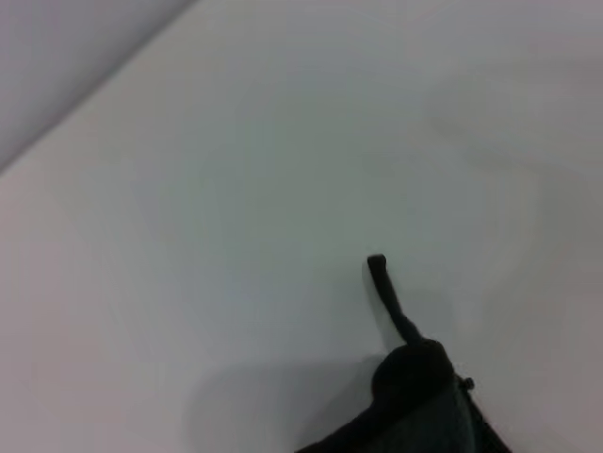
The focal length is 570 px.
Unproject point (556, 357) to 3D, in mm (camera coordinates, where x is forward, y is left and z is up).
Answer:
(227, -102, -50)

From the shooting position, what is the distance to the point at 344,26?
32.3 cm

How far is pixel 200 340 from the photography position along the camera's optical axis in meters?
0.25

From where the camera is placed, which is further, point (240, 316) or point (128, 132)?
point (128, 132)

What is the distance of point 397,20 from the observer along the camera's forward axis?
0.32 metres

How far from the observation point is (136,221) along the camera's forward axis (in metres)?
0.28

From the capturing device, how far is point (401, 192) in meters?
0.27

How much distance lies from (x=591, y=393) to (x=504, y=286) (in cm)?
5.1

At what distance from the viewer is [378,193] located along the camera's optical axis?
271mm

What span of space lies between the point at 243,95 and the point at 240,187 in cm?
5.8

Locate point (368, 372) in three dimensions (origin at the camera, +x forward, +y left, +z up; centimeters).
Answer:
(23.4, -3.0, -5.8)

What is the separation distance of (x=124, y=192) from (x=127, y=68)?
8.3cm

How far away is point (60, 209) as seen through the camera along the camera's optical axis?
0.29 m

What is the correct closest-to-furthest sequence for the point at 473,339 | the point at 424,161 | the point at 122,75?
the point at 473,339, the point at 424,161, the point at 122,75

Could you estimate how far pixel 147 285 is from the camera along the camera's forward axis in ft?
0.88

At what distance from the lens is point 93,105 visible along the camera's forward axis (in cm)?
32.2

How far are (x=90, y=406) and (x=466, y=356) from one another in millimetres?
157

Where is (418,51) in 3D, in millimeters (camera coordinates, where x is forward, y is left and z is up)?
(307, -66, 94)

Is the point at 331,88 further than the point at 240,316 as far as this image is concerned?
Yes

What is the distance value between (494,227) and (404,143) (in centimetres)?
6.0

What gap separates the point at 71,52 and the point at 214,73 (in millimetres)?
80

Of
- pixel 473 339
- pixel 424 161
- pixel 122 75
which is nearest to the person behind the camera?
pixel 473 339
